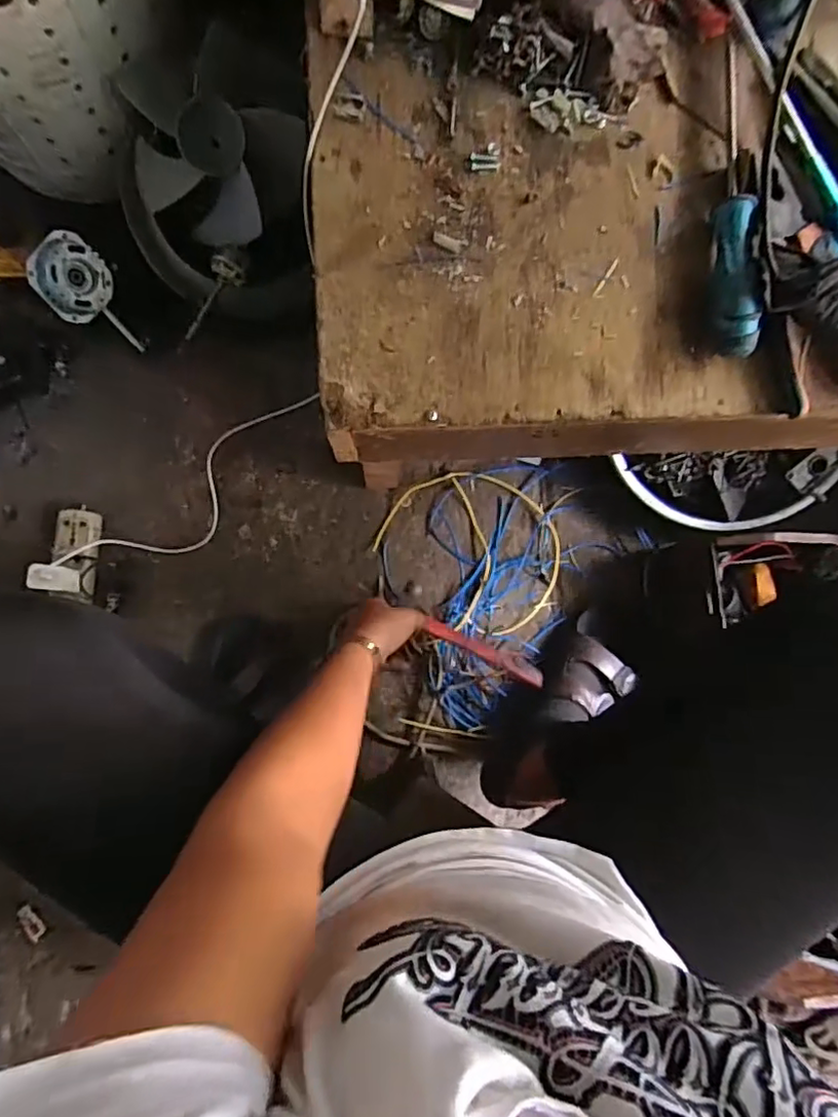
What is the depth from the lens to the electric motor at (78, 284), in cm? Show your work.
Edges: (41, 241), (142, 353)
Physical size across the view ≈ 17.5 cm
Apparent size = √((142 - 41)² + (353 - 241)²) = 151 px
Focal length ≈ 610 px
Distance = focal length × physical size / apparent size = 610 × 17.5 / 151 = 70.7 cm
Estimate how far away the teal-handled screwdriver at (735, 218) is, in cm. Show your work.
Edges: (733, 41), (733, 359)
Physical size across the view ≈ 22.5 cm
Apparent size = 359 - 41 = 318 px
Distance = focal length × physical size / apparent size = 610 × 22.5 / 318 = 43.2 cm
